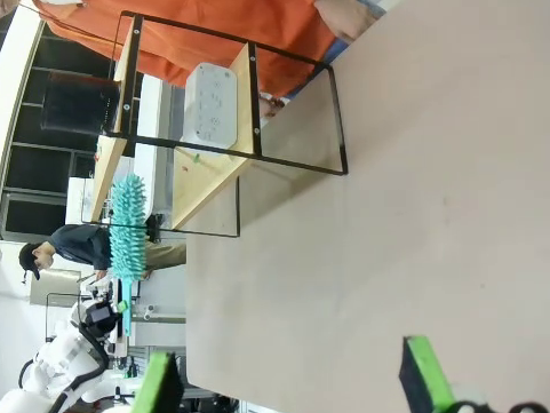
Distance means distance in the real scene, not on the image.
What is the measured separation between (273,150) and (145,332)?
2.561m

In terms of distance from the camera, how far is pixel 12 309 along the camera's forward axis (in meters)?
4.469

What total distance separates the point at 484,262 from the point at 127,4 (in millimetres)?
721

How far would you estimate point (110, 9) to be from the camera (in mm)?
703

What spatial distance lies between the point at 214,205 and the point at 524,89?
870 mm

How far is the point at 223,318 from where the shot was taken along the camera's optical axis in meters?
0.980

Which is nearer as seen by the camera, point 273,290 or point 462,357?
point 462,357

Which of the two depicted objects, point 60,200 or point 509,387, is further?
point 60,200

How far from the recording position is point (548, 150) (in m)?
0.343

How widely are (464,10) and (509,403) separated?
17.71 inches

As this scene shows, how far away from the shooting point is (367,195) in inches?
23.02

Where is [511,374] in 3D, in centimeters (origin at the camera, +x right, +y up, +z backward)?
(24.2, -16.3, -34.3)

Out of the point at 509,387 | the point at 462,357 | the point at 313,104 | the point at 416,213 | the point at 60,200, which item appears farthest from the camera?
the point at 60,200

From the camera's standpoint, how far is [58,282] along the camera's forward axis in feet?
15.517

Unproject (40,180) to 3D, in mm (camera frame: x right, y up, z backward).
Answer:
(-3154, 400, -4944)

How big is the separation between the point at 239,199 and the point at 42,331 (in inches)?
194.16

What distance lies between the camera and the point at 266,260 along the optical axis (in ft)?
2.698

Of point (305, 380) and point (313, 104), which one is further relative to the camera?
point (313, 104)

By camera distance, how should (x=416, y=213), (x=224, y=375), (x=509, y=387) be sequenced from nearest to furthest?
(x=509, y=387)
(x=416, y=213)
(x=224, y=375)

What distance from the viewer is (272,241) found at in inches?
31.97

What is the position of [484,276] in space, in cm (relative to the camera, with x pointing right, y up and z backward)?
(22.4, -7.0, -39.6)

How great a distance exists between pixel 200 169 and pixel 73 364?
72.0 centimetres

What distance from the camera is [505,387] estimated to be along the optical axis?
0.344m
